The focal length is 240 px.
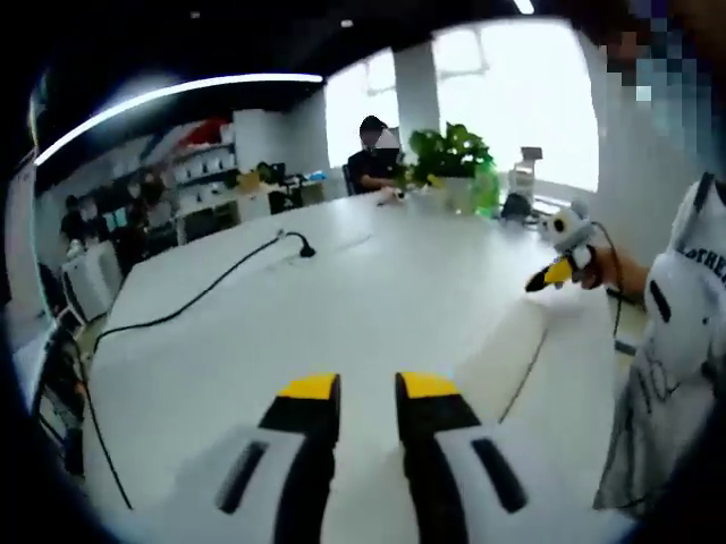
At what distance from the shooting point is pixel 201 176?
342.4 centimetres

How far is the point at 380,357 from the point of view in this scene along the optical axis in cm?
24.2

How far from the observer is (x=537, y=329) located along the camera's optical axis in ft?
0.82

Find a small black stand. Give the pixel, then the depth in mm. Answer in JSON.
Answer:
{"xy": [304, 249], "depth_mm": 505}

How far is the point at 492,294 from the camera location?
336 mm

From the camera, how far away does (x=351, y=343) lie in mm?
264

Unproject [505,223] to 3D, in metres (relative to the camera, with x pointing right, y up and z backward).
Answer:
(0.457, 0.156, -0.704)

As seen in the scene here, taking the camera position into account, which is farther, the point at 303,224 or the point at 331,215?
the point at 331,215

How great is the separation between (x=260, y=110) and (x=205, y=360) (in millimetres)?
5466

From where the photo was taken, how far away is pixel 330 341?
0.881 feet

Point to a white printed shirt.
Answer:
(651, 404)

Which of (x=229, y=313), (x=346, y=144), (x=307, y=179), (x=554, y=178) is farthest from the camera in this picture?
(x=346, y=144)

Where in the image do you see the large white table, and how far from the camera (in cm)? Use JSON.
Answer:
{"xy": [340, 295], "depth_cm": 36.2}

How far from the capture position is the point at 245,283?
1.345 feet

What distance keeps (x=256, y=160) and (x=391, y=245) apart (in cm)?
485.0

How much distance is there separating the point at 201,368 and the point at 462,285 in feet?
1.30

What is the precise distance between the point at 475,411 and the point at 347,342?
0.16m

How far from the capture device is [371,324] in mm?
294

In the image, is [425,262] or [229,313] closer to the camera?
[229,313]

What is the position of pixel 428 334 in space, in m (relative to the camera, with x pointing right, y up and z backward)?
(0.068, -0.077, -0.269)
